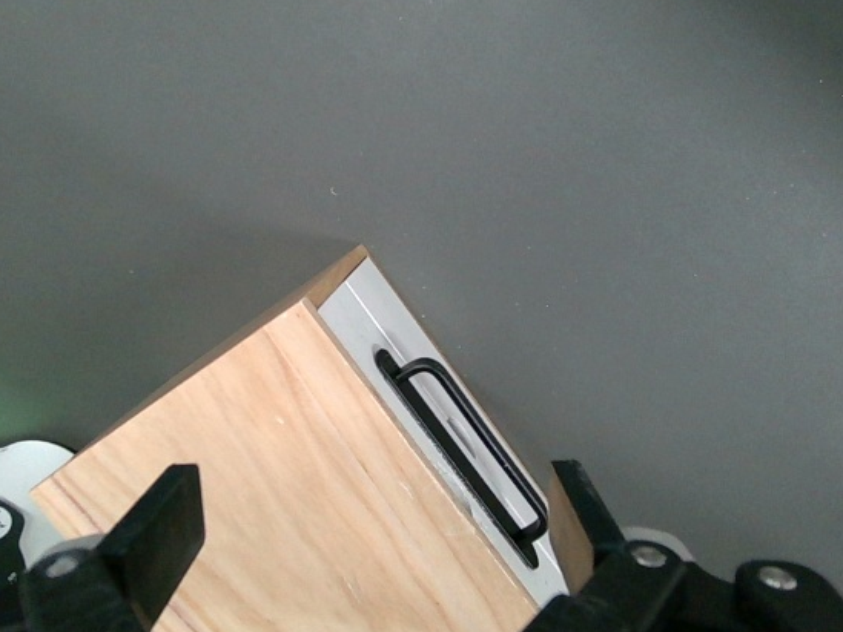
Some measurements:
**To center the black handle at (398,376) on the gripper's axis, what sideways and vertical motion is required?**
It's 2 millimeters to the left and 31 millimeters down.

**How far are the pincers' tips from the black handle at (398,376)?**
About 257 millimeters straight-line.

